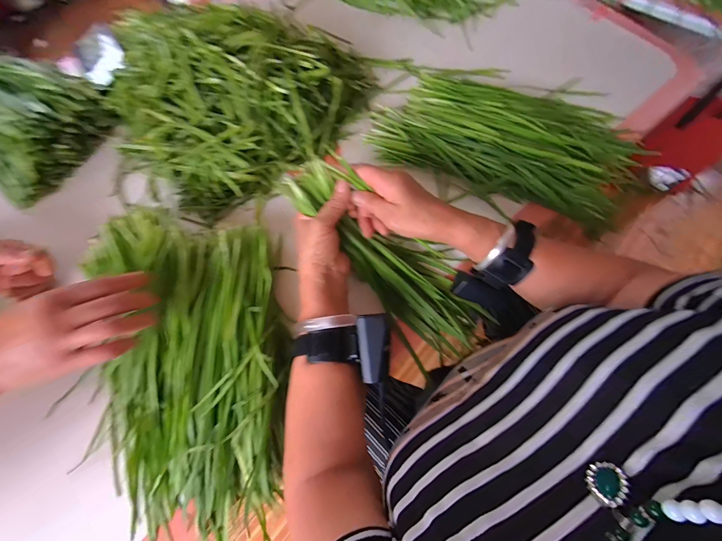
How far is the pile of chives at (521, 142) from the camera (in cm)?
46.6
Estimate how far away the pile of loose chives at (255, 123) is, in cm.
45.2
